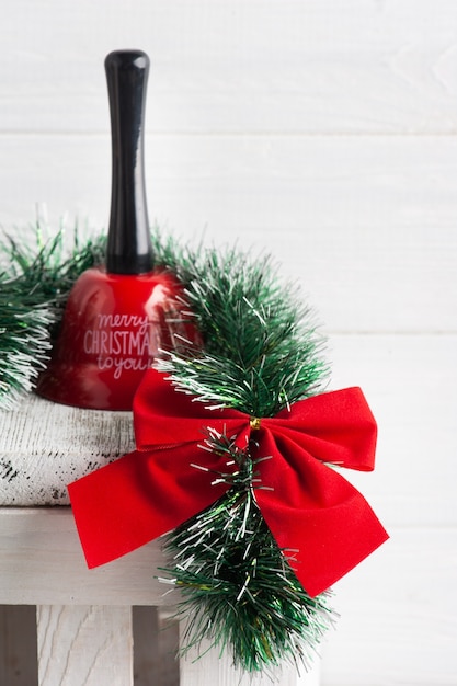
Prompt: In three-dimensional space, how far apart are the red bow seen at (280,494) and the red bell seen at (126,284)? Report lengths in inches.
Response: 6.4 in.

Prompt: which one is more distant the red bell or the red bow
Response: The red bell.

Prompt: Work out how far the bow tail seen at (317,519) is from the camera's viewpoint. Report lengths in inches.
Response: 22.0 in.

Prompt: how far is it the point at (191,168) to the bow tail seen at (317,519)
Report lengths in inches.
Response: 12.8 in.

